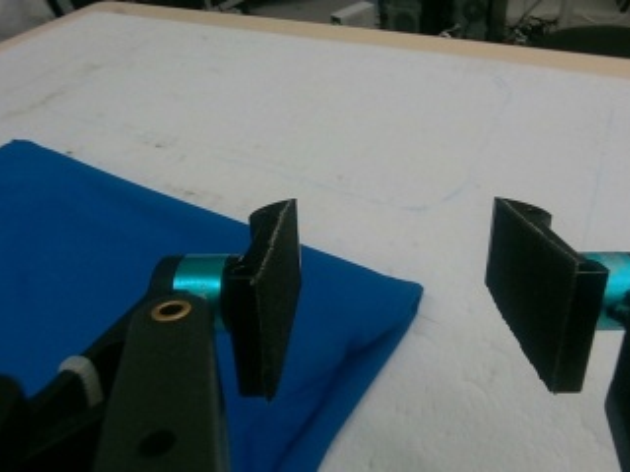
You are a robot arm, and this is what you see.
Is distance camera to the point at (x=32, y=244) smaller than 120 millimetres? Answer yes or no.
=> No
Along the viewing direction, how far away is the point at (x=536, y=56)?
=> 350 millimetres
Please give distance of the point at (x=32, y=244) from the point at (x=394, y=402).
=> 236 millimetres
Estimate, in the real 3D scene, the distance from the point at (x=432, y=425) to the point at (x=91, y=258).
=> 208 millimetres
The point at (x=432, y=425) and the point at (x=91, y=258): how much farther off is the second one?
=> 95 millimetres
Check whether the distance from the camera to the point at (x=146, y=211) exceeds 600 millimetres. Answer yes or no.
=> No
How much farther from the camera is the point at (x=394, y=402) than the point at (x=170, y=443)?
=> 121 millimetres
